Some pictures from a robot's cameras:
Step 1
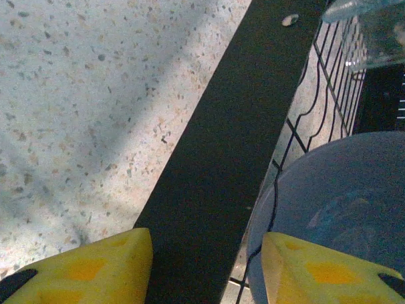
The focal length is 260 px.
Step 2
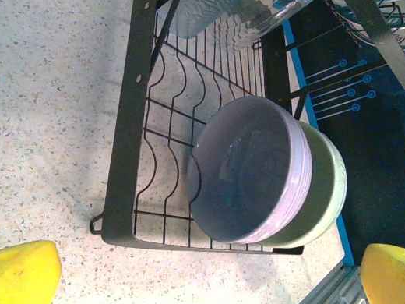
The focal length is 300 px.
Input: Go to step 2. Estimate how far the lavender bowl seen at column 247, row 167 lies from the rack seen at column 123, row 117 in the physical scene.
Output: About 15 cm, straight-line.
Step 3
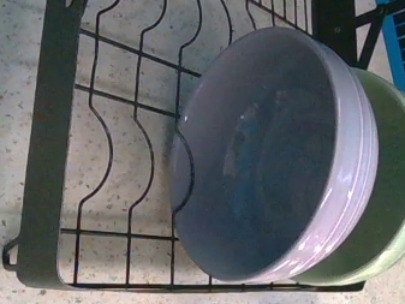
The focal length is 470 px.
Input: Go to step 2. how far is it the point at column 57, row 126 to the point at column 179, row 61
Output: They're about 18 cm apart.
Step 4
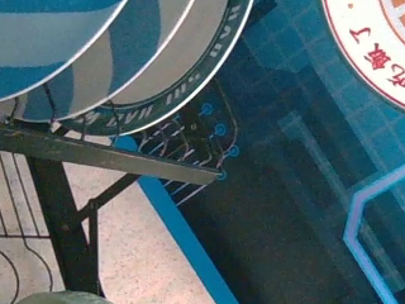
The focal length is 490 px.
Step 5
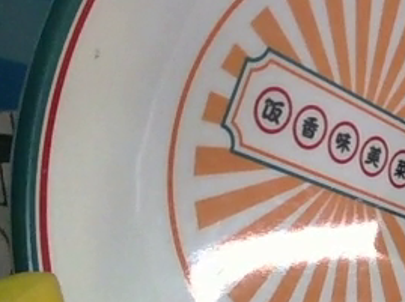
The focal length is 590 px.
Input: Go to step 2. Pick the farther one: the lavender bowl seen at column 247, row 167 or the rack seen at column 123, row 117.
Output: The lavender bowl.
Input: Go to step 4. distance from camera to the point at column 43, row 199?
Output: Approximately 55 cm.
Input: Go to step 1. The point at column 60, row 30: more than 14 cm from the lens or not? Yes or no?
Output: no
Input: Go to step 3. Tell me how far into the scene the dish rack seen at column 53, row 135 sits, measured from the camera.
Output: The dish rack seen at column 53, row 135 sits about 24 cm away.
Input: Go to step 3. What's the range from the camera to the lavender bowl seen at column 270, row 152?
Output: Maybe 32 cm.
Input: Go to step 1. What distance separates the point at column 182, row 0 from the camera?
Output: It's roughly 15 cm from the lens.
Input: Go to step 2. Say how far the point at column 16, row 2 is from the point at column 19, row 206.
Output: I get 19 cm.
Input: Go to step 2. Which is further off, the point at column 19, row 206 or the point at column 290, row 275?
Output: Farther: the point at column 290, row 275
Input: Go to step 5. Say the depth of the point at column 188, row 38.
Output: It's about 14 cm away.
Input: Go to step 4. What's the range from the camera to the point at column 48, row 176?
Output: Roughly 55 cm from the viewpoint.
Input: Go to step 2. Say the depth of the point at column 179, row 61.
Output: It's about 40 cm away.
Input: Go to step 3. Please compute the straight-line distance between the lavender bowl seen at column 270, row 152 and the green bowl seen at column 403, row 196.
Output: Around 9 cm, point to point.
